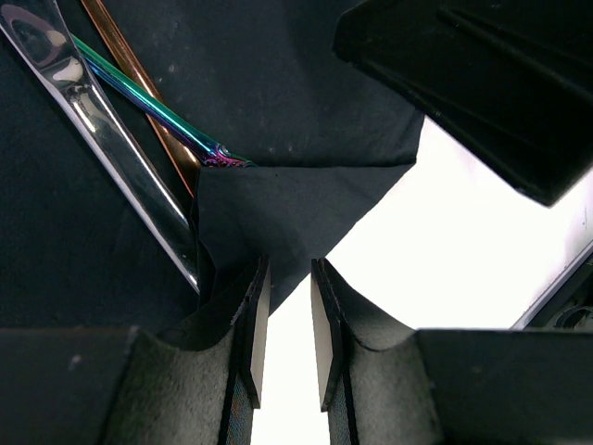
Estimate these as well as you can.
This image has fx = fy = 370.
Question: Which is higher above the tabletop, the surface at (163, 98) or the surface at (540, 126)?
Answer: The surface at (540, 126).

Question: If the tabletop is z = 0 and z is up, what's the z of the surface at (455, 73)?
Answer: About 6.8 cm.

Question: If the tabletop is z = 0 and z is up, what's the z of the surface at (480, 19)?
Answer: About 7.5 cm.

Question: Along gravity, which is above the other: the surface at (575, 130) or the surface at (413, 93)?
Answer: The surface at (575, 130).

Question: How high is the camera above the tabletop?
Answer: About 13.5 cm.

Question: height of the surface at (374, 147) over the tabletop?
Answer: About 0.0 cm.

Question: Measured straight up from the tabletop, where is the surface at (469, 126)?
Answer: About 7.1 cm.

